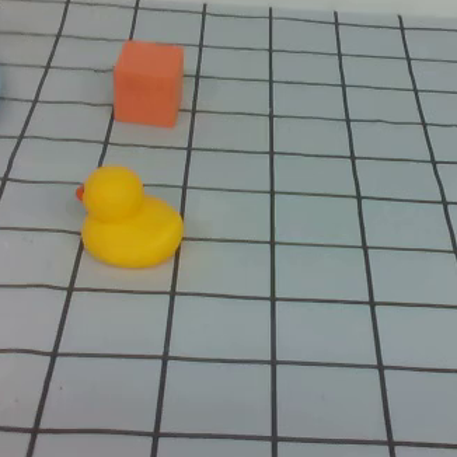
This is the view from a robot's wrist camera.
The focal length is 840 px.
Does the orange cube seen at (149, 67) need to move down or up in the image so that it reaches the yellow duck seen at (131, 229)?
Down.
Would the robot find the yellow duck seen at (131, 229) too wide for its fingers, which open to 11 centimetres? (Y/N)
N.
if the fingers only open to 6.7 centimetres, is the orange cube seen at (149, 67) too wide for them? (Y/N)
N.
